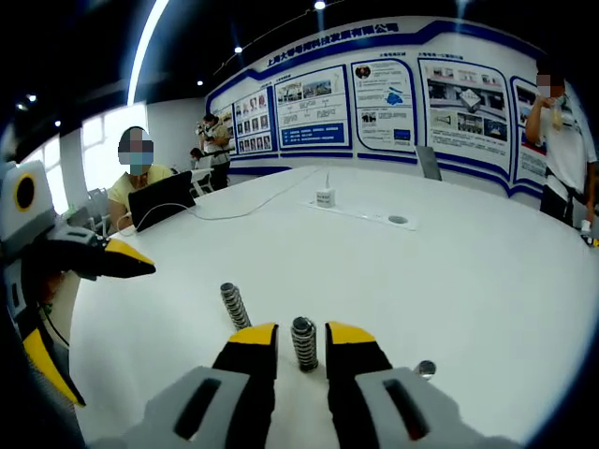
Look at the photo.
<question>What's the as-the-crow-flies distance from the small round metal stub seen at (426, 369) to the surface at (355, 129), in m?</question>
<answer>2.323 meters</answer>
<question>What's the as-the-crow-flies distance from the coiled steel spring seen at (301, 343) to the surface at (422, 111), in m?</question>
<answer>2.128 meters</answer>
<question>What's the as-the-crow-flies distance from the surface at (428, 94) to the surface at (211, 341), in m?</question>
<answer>2.217 meters</answer>
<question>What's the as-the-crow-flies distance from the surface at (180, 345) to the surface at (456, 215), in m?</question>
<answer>0.562 meters</answer>
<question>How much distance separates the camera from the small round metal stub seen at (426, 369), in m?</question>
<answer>0.066 meters</answer>
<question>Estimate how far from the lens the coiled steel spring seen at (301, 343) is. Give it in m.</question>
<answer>0.107 meters</answer>
